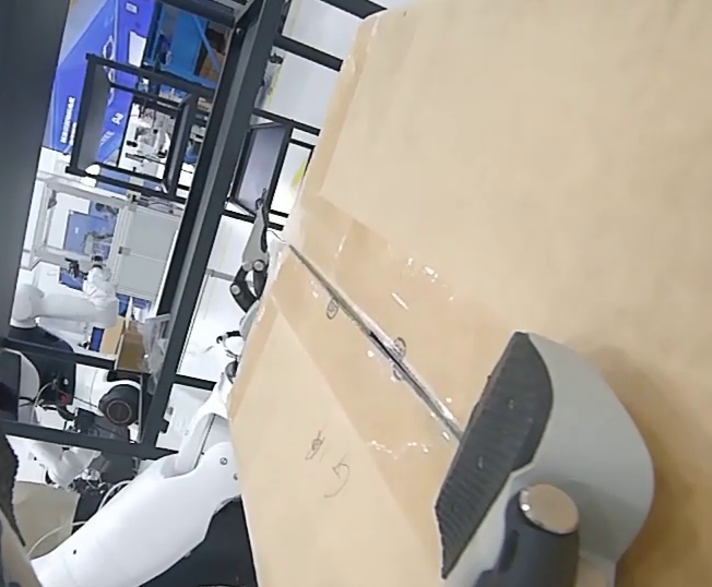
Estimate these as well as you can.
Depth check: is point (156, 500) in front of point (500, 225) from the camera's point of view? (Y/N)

N

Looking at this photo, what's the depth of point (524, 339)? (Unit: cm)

10.6 cm

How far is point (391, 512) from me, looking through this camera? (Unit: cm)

15.5 cm

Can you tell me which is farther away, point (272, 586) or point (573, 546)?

point (272, 586)

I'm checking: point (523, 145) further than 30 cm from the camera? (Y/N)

N

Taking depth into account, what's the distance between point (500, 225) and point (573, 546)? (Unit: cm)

8.4 cm

